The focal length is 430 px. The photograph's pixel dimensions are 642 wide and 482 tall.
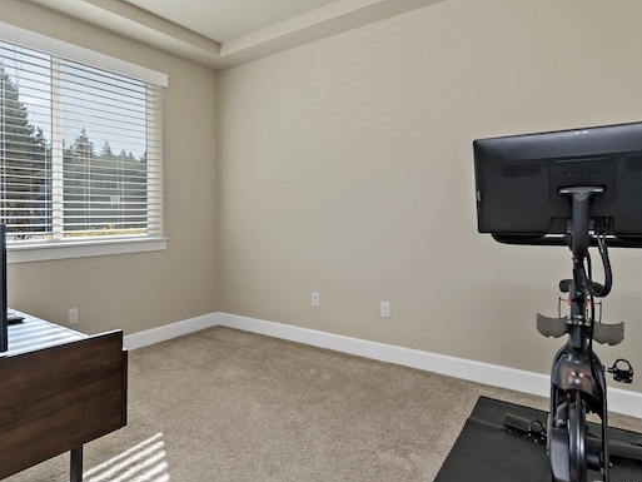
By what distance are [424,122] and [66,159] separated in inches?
103

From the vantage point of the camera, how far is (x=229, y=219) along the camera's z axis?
418cm

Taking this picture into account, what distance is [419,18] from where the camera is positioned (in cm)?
302

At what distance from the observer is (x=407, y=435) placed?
218 centimetres

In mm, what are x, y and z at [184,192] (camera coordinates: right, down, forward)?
(-1275, -455, 3908)

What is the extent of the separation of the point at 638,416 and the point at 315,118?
2.92 meters

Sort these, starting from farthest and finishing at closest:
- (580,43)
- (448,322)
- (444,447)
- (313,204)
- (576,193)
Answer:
(313,204) > (448,322) > (580,43) > (444,447) > (576,193)

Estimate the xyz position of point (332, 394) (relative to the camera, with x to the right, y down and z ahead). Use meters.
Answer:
(0.07, 0.96, 2.65)

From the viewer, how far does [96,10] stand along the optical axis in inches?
113

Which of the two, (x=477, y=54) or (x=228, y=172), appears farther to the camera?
(x=228, y=172)

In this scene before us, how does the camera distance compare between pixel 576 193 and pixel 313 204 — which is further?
pixel 313 204

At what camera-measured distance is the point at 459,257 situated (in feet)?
9.73

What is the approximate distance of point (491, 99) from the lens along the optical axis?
2.82m

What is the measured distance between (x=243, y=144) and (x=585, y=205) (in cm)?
324

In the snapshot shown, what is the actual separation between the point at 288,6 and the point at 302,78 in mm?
603

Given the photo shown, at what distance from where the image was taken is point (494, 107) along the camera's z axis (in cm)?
281

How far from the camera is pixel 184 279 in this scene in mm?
3936

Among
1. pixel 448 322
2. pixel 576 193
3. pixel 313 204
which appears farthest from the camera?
pixel 313 204

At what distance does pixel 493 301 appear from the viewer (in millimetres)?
2865

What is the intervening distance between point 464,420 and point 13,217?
3065 mm

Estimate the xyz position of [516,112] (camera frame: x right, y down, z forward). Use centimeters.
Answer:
(122, -81, 275)

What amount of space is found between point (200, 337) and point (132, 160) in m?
1.66
